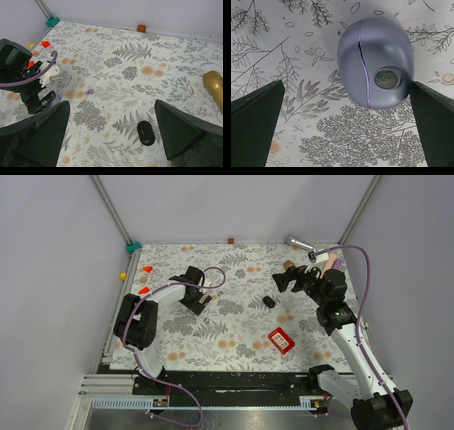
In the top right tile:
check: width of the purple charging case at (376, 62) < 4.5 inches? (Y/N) Y
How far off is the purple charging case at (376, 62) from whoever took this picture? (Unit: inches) 5.0
